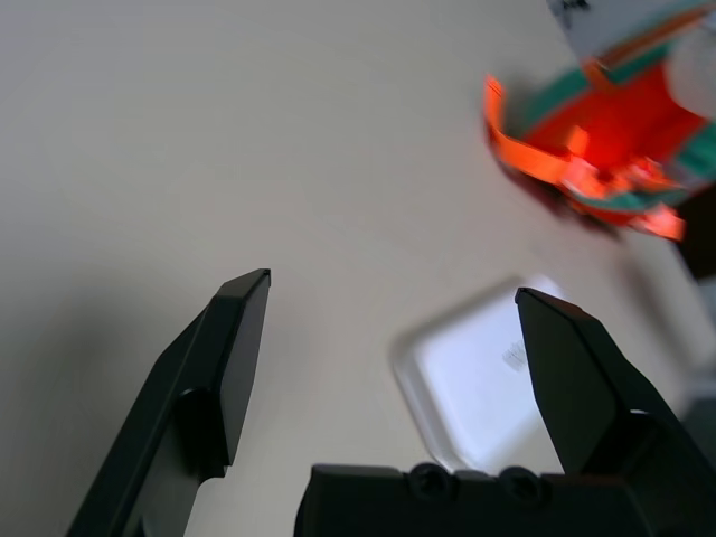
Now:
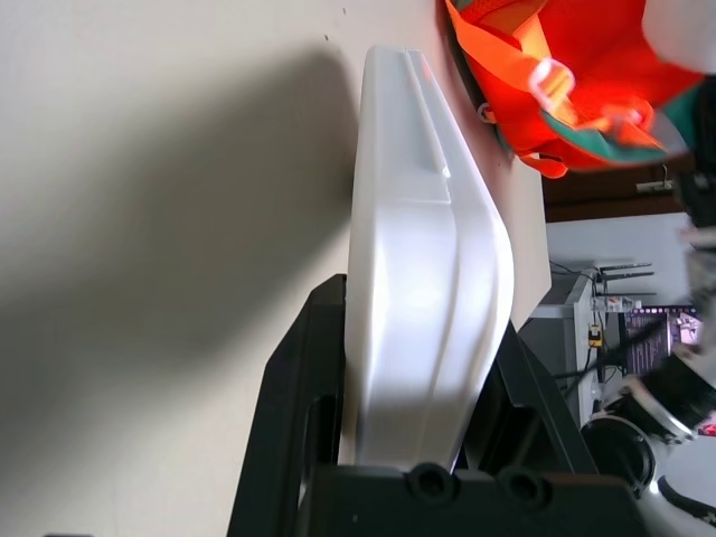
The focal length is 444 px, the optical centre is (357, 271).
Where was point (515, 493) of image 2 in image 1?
on the gripper
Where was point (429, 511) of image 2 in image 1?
on the gripper
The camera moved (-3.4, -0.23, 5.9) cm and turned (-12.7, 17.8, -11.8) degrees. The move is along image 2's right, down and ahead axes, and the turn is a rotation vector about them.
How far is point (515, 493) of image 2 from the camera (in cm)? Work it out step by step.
In image 1: it moves with the camera, so can't triangulate
Depth: about 6.2 cm
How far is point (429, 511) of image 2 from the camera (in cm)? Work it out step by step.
In image 1: it moves with the camera, so can't triangulate
Depth: about 5.8 cm
